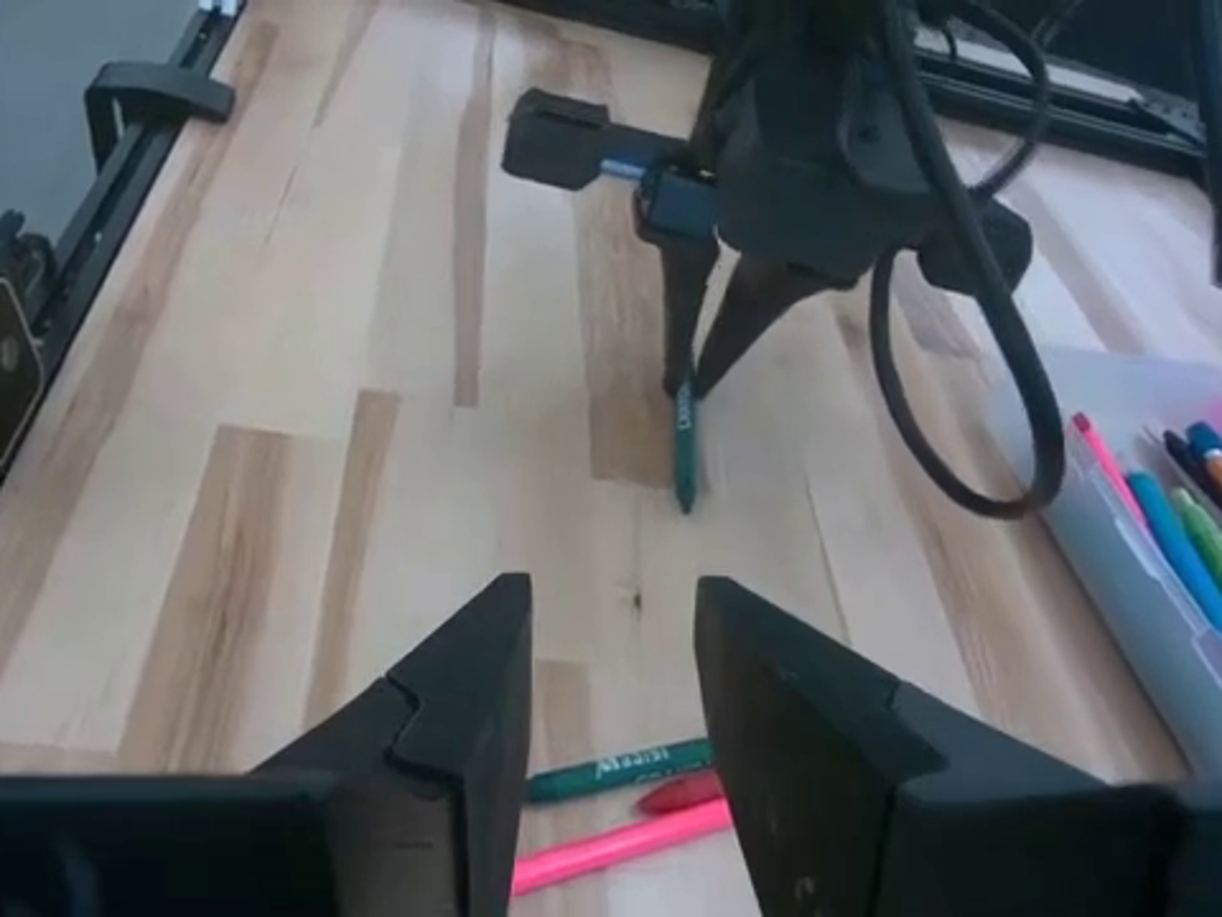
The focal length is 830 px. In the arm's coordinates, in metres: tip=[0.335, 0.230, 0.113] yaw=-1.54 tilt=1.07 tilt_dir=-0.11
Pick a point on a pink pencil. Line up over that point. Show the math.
Pink pencil: at (612, 854)
Where the gripper would land: (449, 861)
Error right in the picture ≈ 0.042 m
Error up in the picture ≈ 0.004 m
Picture right, in the arm's axes = (cos(yaw), sin(yaw)) = (cos(-1.54), sin(-1.54)) = (0.031, -1.000)
Picture up, in the arm's axes = (-sin(yaw), cos(yaw)) = (1.000, 0.031)
Move = error right × picture right + error up × picture up = 0.042 × (0.031, -1.000) + 0.004 × (1.000, 0.031) = (0.005, -0.042) m
Goal = tip + move = (0.335, 0.230) + (0.005, -0.042) = (0.340, 0.188) m
Distance to move = √(0.005² + (-0.042)²) = 0.042 m
Lined up already (within 0.02 m)? 0.042 ≥ 0.02, so no
